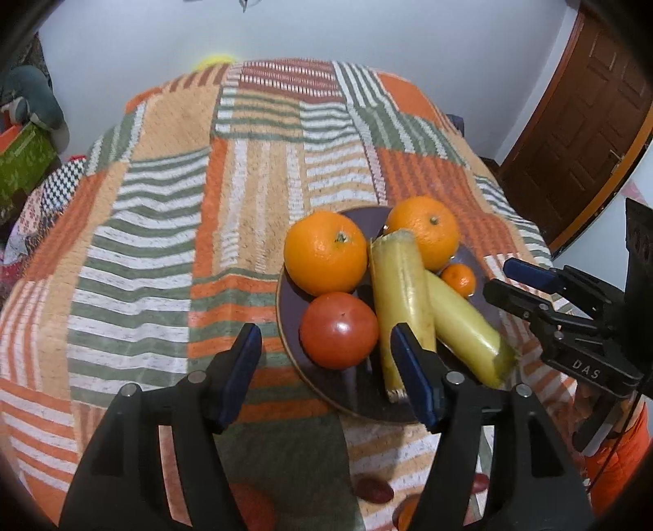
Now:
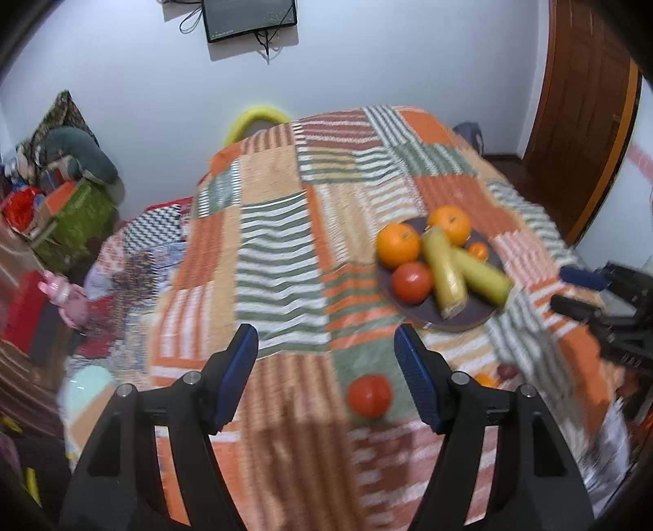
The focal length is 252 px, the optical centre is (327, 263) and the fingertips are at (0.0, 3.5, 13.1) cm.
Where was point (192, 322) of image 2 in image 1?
[24, 338]
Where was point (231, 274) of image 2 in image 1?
[76, 266]
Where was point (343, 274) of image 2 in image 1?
[223, 291]
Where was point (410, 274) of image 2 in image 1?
[340, 317]
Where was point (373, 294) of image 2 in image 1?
[266, 335]
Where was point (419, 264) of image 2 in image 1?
[360, 298]
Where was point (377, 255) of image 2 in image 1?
[285, 266]
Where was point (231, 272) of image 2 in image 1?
[78, 263]
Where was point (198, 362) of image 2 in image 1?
[34, 394]
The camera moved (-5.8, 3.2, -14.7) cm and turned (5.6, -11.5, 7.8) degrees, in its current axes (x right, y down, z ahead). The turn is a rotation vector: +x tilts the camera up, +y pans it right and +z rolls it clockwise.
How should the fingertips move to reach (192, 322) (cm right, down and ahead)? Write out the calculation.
In image 1: (24, 338)
Lens distortion: too large to triangulate
Estimated depth: about 25.8 cm
Right of the camera: about -15.8 cm
Down from the camera: about 6.9 cm
From the fingertips = (right, down, depth) - fingertips = (-15.8, 6.9, 25.8) - (0.0, 3.5, 13.1) = (-15.8, 3.4, 12.7) cm
Would the fingertips close on that exact spot? no
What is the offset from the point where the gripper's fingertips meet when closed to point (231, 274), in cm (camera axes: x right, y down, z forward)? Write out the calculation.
In image 1: (76, 266)
Lens distortion: too large to triangulate
Estimated depth: about 32.4 cm
Right of the camera: about -13.1 cm
Down from the camera: about 1.5 cm
From the fingertips = (right, down, depth) - fingertips = (-13.1, 1.5, 32.4) - (0.0, 3.5, 13.1) = (-13.1, -2.0, 19.3) cm
Would the fingertips close on that exact spot? no
